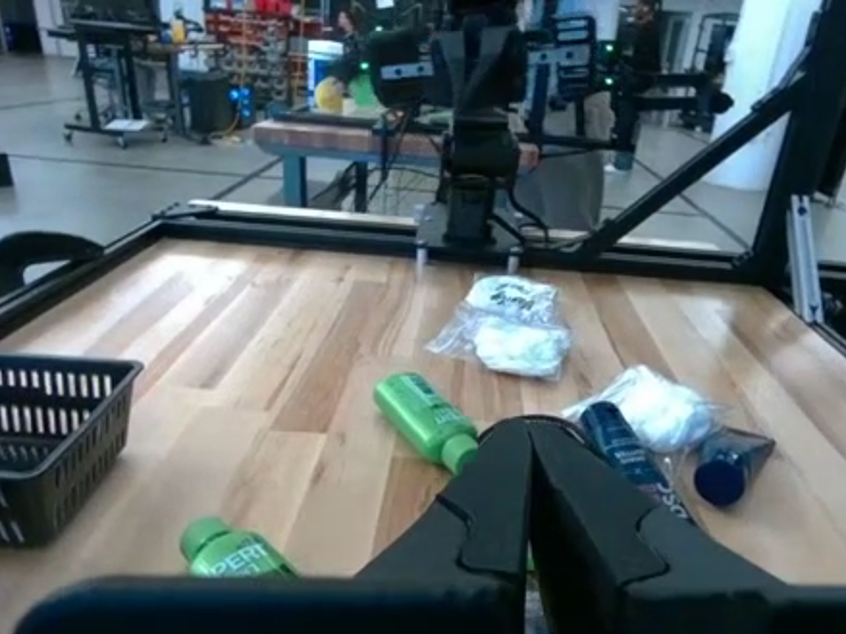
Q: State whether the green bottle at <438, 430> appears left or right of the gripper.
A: left
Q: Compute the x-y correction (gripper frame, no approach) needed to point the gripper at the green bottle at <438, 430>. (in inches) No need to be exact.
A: 1 inch to the left and 5 inches down
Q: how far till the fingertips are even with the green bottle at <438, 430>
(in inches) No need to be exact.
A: 10 inches
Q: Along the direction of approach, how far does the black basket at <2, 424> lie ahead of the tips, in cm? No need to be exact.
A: 24 centimetres
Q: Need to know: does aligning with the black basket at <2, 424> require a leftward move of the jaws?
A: yes
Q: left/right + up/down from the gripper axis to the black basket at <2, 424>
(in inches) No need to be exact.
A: 11 inches to the left and 4 inches down
